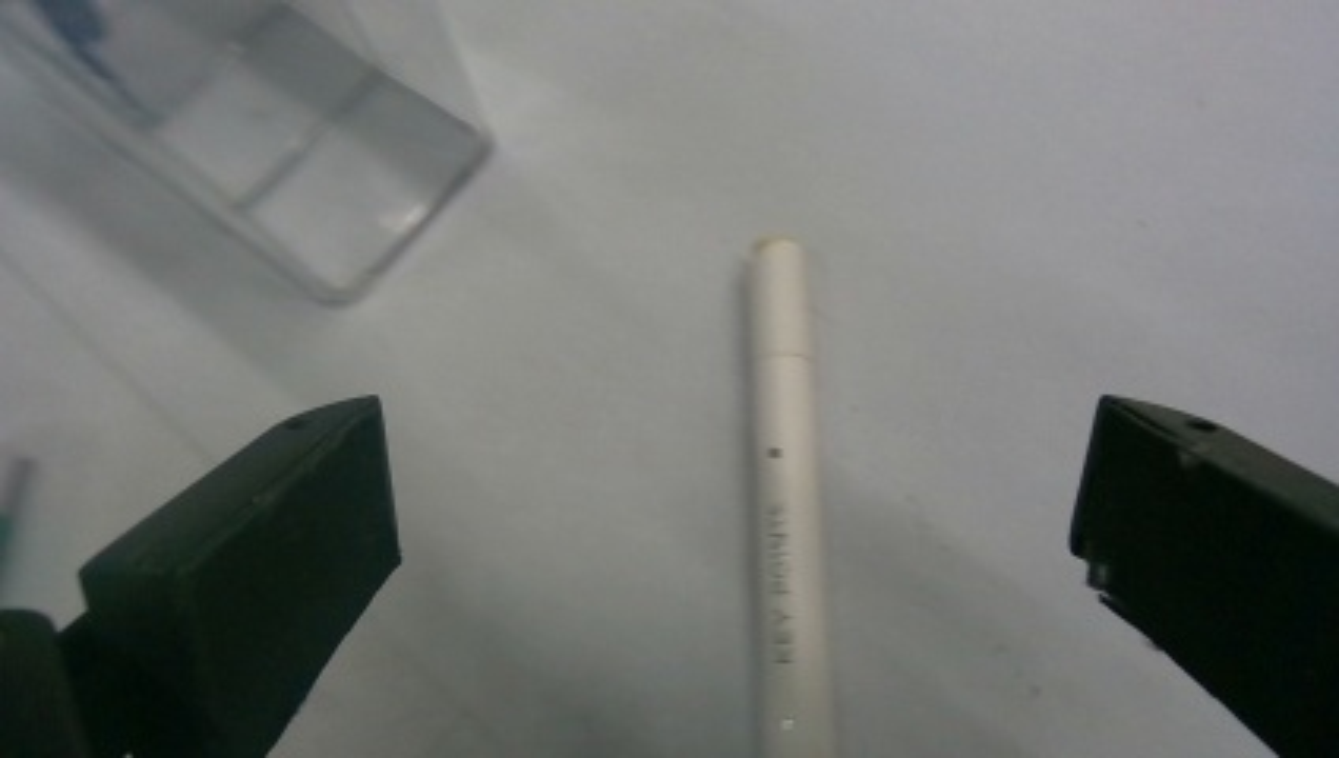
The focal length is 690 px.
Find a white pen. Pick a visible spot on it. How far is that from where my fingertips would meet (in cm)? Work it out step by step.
Where the fingertips would meet: pixel (721, 430), depth: about 11.2 cm
White pen: pixel (784, 301), depth: about 14.3 cm
Ahead = object depth - fingertip depth = 14.3 - 11.2 = 3.1 cm
Right of the fingertips: about 1.6 cm
Down from the fingertips: about -2.5 cm
Distance = sqrt(ahead^2 + right^2 + down^2) = sqrt(3.1^2 + 1.6^2 + (-2.5)^2) = 4.3 cm
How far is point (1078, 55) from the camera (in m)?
0.17
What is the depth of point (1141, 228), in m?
0.16
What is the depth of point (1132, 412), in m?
0.08
